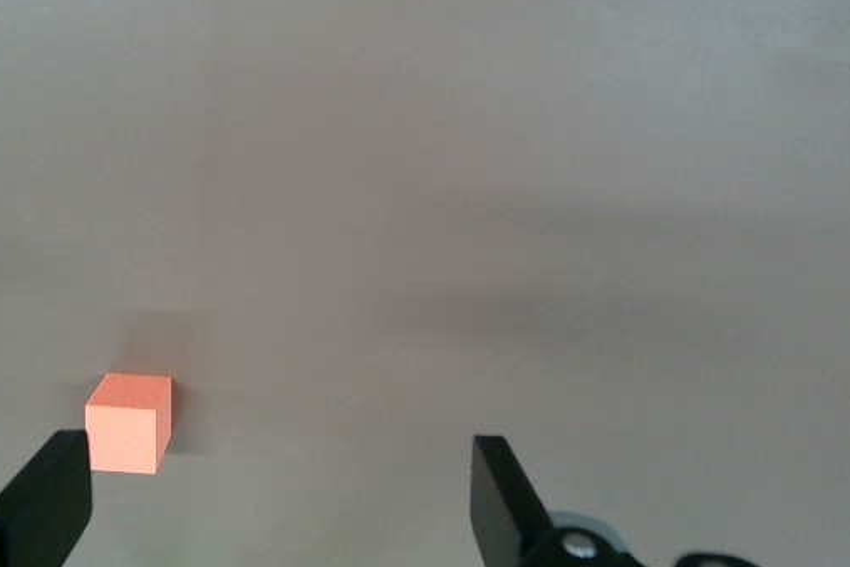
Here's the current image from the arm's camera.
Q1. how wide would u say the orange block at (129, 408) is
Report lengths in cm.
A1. 7.2 centimeters

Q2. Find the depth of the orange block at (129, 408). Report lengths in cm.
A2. 55.1 centimeters

